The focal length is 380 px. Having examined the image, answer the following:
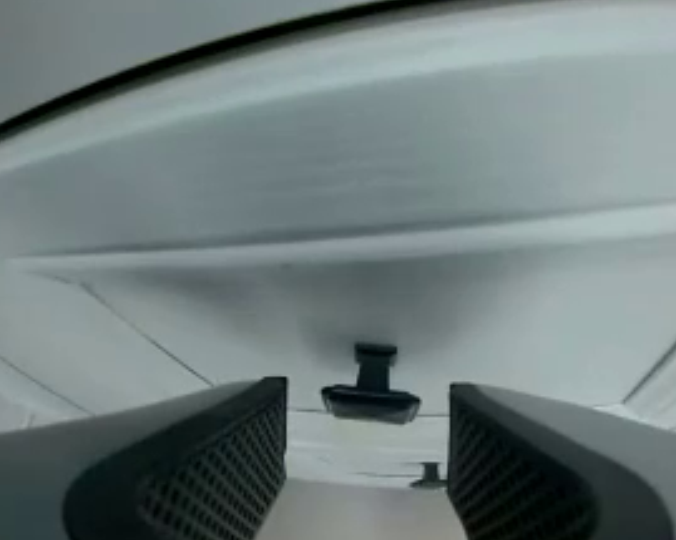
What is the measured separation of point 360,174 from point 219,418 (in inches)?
2.40

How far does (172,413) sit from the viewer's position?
0.08m

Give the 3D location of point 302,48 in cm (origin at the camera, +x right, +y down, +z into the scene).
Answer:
(-0.7, -3.7, 5.7)

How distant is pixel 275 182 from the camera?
0.267 feet

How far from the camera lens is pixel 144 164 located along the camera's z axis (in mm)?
84

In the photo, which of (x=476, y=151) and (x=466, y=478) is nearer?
(x=476, y=151)

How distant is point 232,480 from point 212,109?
3.38 inches

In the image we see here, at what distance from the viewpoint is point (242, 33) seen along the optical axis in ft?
0.19

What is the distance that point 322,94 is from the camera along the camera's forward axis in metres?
0.07

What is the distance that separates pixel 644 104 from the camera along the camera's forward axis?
0.05m

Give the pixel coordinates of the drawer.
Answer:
[428, 234]

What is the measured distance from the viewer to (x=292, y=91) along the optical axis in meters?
0.07

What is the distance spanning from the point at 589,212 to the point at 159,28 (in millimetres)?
96

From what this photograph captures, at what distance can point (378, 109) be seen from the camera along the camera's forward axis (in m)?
0.06

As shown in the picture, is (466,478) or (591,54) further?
(466,478)

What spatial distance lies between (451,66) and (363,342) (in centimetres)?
9.3

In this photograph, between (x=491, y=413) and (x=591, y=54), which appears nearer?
(x=591, y=54)

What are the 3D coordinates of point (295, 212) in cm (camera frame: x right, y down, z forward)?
(-1.2, -1.6, 10.3)
